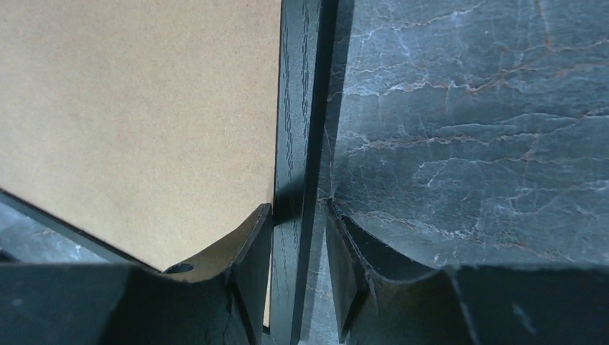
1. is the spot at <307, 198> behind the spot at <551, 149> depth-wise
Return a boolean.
true
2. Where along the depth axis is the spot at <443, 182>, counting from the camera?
12.3 cm
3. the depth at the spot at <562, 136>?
10.0 cm
